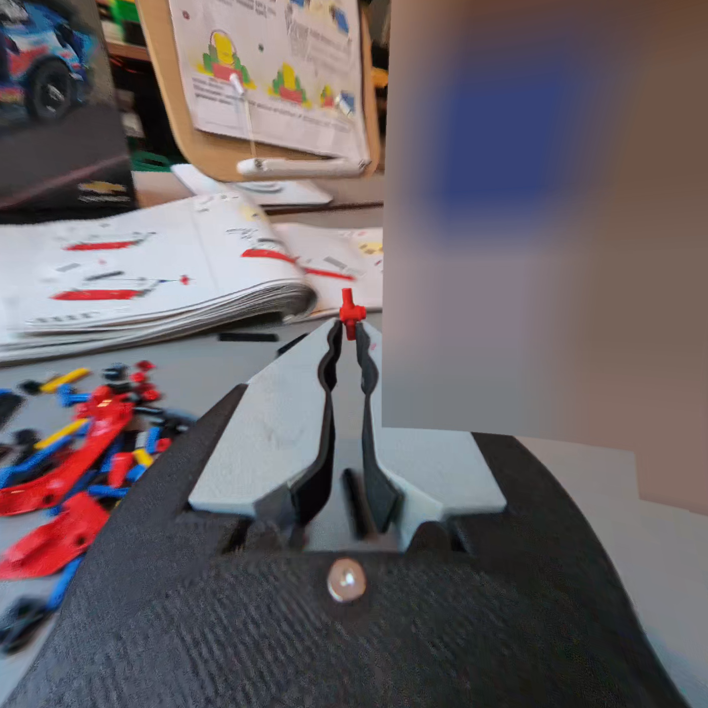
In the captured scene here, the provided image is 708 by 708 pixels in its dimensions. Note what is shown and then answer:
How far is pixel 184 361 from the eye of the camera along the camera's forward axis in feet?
0.794

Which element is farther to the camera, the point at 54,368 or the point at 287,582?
the point at 54,368

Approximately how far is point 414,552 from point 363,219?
0.558 m

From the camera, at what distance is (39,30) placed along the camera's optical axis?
0.277 meters

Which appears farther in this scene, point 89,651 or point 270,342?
point 270,342

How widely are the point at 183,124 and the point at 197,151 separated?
2.6 cm

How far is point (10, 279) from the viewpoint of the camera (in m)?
0.255

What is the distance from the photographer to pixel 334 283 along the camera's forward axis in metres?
0.358

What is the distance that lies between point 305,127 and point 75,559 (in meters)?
0.500

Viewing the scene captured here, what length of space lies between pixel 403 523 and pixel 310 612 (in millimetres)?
31

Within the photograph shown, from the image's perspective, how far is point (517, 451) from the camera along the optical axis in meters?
0.076

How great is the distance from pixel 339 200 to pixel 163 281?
41.3 centimetres

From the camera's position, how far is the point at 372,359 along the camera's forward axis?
10.7 centimetres

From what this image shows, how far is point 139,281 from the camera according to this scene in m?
0.268

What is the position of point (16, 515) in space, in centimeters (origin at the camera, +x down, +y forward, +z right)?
(7.6, 15.0, -15.9)

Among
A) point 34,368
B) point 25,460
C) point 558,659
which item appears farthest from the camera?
point 34,368

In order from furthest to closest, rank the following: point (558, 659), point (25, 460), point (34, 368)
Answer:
point (34, 368), point (25, 460), point (558, 659)

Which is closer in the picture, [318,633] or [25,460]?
[318,633]

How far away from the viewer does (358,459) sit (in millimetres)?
218

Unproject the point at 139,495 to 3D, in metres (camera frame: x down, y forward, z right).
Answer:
(0.029, 0.065, -0.044)

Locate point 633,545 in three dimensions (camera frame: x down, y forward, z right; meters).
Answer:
(0.130, 0.221, 0.190)

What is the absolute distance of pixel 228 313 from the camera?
261 mm

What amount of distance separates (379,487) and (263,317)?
25.4cm
